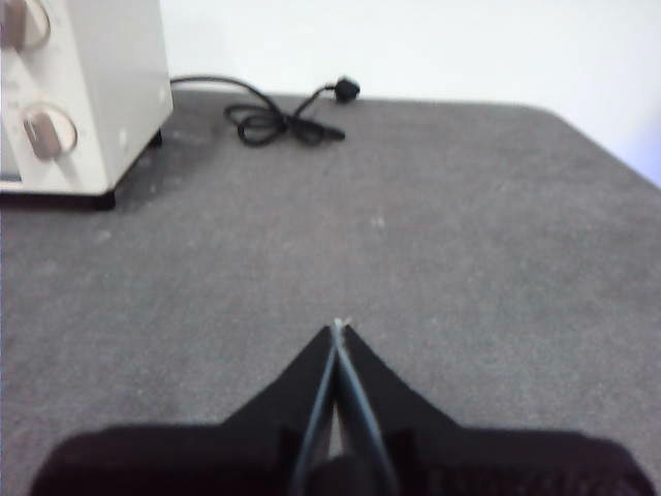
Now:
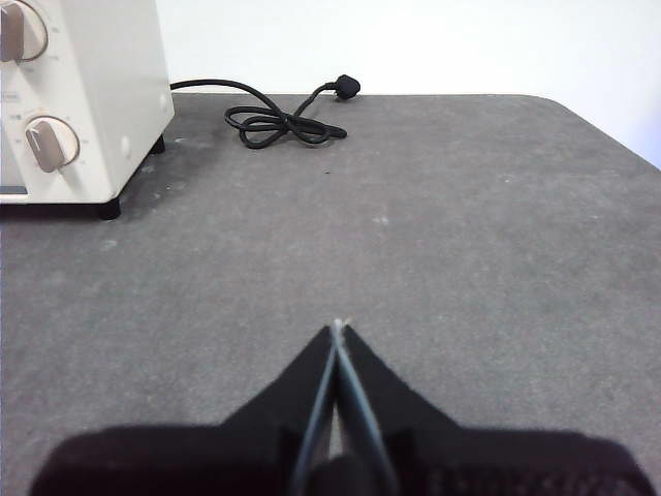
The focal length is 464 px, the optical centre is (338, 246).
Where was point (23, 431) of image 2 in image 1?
[10, 421]
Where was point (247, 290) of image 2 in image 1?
[241, 287]
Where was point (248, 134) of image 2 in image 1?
[246, 132]
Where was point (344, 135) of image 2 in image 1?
[342, 137]
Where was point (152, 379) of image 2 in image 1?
[143, 373]
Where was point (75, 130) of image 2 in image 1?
[74, 121]
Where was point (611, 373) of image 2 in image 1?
[602, 381]
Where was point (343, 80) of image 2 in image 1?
[342, 81]
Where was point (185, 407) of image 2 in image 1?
[176, 402]
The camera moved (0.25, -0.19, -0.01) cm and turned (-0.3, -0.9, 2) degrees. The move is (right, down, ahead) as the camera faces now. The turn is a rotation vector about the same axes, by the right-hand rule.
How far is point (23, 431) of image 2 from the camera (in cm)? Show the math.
Same point in image 1: (10, 421)
Lens distortion: small
Without the rotation = (10, 421) rotated by (0.3, 0.9, -2) degrees = (28, 427)
Parallax in x = 28 - 23 = 5 px, too small to triangulate
Depth: about 23.2 cm
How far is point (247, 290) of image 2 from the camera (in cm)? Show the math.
Same point in image 1: (241, 287)
Lens distortion: small
Without the rotation = (241, 287) rotated by (0.3, 0.9, -2) degrees = (250, 288)
Parallax in x = 250 - 247 = 3 px, too small to triangulate
Depth: about 32.9 cm
